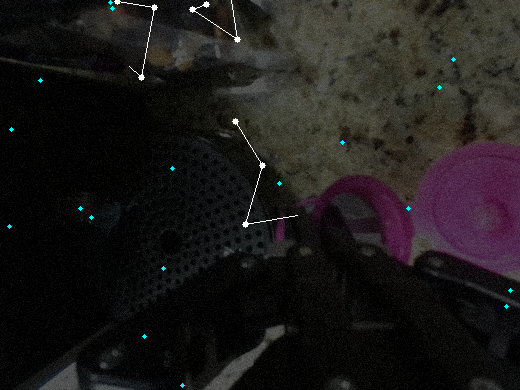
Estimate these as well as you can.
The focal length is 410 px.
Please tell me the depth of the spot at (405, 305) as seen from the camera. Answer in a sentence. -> The distance from the camera to the spot at (405, 305) comes out to 9.8 centimeters.
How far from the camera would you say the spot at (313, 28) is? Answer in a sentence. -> From the lens, the spot at (313, 28) is about 21.3 centimeters away.
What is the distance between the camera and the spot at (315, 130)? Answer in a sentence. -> The z-distance from the camera to the spot at (315, 130) is 22.1 centimeters.
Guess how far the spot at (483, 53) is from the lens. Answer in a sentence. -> The spot at (483, 53) lies at roughly 18.9 centimeters from the camera.
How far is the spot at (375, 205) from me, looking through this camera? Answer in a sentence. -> The spot at (375, 205) appears at a camera distance of 16.7 centimeters.
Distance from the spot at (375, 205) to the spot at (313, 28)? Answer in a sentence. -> The vector from the spot at (313, 28) to the spot at (375, 205) has a length of 10.3 centimeters.
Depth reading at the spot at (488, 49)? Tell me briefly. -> The depth of the spot at (488, 49) is 18.9 centimeters.
